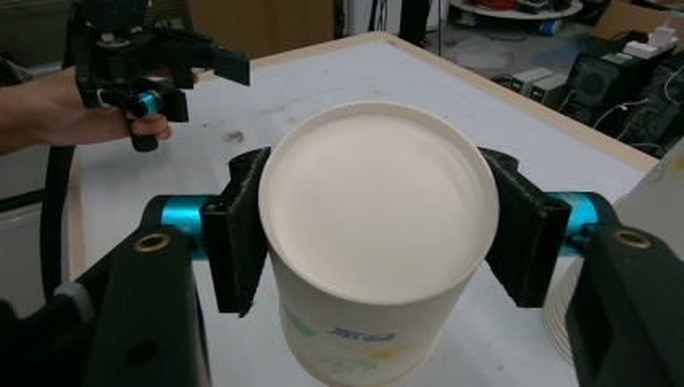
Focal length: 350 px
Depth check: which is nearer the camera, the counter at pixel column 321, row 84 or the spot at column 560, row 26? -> Closer: the counter at pixel column 321, row 84
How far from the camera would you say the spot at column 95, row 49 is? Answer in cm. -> That's 27.0 cm.
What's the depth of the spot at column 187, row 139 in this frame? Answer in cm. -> It's roughly 42.1 cm from the lens.
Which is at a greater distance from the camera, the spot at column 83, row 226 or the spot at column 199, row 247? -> Probably the spot at column 83, row 226.
